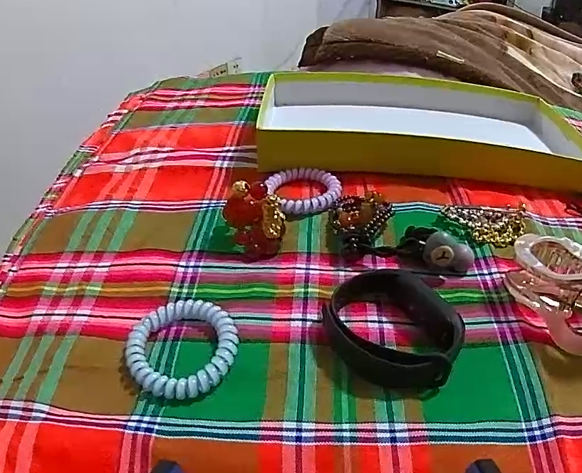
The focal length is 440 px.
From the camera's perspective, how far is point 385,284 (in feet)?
0.69

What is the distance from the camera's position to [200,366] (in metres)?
0.18

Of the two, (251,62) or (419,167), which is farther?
(251,62)

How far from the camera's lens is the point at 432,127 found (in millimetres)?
383

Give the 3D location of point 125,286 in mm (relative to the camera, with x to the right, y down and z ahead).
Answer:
(-91, 24, 230)

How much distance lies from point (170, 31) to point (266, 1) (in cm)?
47.3

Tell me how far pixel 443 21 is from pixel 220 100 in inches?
22.97

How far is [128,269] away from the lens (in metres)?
0.24

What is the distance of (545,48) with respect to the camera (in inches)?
33.26

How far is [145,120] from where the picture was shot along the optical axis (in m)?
0.42

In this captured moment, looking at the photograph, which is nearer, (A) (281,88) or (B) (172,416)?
(B) (172,416)

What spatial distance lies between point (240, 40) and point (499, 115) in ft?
3.79

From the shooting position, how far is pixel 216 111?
42.3 centimetres

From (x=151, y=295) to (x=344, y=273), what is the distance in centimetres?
10.3

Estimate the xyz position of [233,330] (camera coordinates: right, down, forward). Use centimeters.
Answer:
(-2.6, 4.1, 19.2)

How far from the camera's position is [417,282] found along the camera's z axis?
0.20 meters

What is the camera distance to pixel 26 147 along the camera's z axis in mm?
809

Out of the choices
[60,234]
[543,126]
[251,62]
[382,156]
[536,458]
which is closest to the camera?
[536,458]

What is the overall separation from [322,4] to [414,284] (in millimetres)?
1864

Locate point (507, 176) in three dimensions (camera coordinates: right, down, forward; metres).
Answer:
(0.159, -0.053, 0.301)

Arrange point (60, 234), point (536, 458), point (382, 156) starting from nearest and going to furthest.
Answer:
point (536, 458), point (60, 234), point (382, 156)

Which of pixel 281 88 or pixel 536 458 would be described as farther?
pixel 281 88

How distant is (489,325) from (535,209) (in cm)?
13.3
